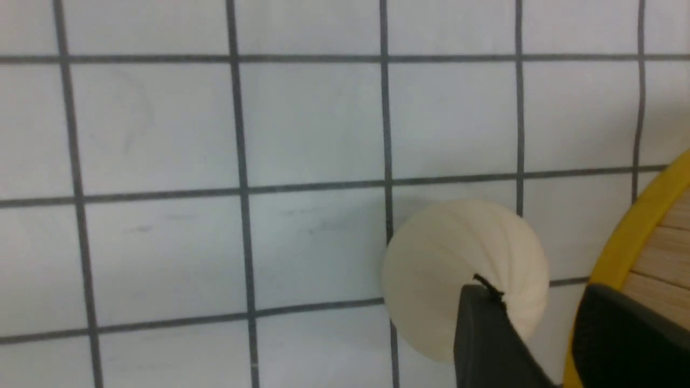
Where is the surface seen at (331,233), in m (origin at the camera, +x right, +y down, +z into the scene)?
(-0.006, 0.011, 0.163)

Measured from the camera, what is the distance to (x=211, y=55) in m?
0.151

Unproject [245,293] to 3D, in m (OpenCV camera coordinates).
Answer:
(-0.034, 0.031, 0.159)

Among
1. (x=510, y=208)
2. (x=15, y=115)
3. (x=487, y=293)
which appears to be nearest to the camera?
(x=487, y=293)

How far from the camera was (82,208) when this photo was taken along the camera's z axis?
0.148m

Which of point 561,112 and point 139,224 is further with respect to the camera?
point 561,112

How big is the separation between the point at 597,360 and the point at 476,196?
78 millimetres

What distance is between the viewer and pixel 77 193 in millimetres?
147

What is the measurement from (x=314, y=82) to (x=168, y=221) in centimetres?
6.4

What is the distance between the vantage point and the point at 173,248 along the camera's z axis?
0.505ft

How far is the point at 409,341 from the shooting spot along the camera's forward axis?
0.156m

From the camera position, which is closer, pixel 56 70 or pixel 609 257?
pixel 56 70

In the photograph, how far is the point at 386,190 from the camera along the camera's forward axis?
16.6 cm

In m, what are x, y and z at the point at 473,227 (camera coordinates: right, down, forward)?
(0.041, 0.009, 0.160)

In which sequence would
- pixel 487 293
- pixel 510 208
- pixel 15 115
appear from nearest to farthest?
pixel 487 293 < pixel 15 115 < pixel 510 208

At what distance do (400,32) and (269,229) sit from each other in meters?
0.079

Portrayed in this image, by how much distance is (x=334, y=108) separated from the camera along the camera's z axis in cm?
16.0

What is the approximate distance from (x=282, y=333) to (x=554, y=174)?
112mm

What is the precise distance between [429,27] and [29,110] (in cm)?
12.7

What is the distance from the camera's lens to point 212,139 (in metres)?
0.154

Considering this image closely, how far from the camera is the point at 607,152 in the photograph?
0.596 feet

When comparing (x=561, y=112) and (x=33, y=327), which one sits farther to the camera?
(x=561, y=112)

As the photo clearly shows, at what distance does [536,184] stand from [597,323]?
8.2cm
